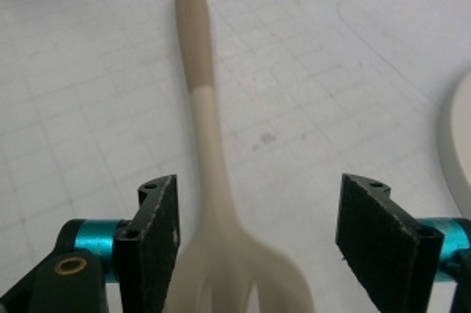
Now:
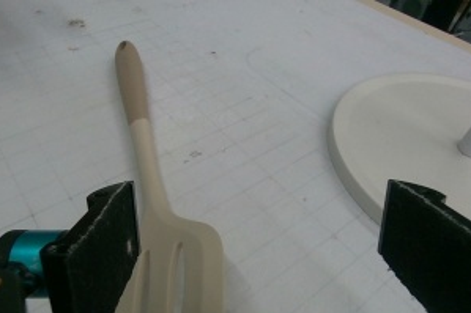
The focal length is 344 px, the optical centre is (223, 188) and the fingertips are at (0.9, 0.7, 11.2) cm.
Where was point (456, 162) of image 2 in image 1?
out of view
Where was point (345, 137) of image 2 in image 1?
[467, 136]
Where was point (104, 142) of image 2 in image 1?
[157, 111]
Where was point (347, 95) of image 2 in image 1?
out of view
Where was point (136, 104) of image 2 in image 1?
[199, 65]
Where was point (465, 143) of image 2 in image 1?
out of view
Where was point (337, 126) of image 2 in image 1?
[457, 119]
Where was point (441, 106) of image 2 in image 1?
out of view
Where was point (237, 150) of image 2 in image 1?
[320, 138]
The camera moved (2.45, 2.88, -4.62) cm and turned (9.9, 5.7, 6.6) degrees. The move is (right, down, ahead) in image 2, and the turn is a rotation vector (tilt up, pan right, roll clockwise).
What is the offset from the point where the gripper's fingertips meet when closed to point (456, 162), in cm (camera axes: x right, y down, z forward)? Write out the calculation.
In image 1: out of view, so can't triangulate
Estimated depth ≈ 24.2 cm
Right of the camera ≈ 16.6 cm
Down from the camera ≈ -1.8 cm
Offset = (right, down, depth) − fingertips = (16.6, -1.8, 24.2) − (0.9, 0.7, 11.2) = (15.7, -2.5, 13.0) cm
Between the fingers? no
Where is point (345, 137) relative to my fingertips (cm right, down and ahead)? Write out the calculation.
In image 1: (467, 136)
Lens distortion: small
Corrected for the turn = (467, 136) rotated by (-9.9, -5.7, -6.6) degrees = (412, 173)
Shift in x = 412 − 345 = 67 px
Pixels from centre = 412 − 223 = 189 px
Depth = (focal length × move right − pixels from centre × move ahead) ÷ shift = (344 × 2.45 − 189 × (-4.62)) ÷ 67 = (842.8 − (-873.18)) ÷ 67 = 1715.98 ÷ 67 = 25.6 cm
Right of the camera = (x − centre x) × depth ÷ focal length = (345 − 223) × 25.6 ÷ 344 = 9.1 cm
Down from the camera = (y − centre y) × depth ÷ focal length = (137 − 188) × 25.6 ÷ 344 = -3.8 cm
Offset = (right, down, depth) − fingertips = (9.1, -3.8, 25.6) − (0.9, 0.7, 11.2) = (8.2, -4.5, 14.4) cm
Between the fingers? no
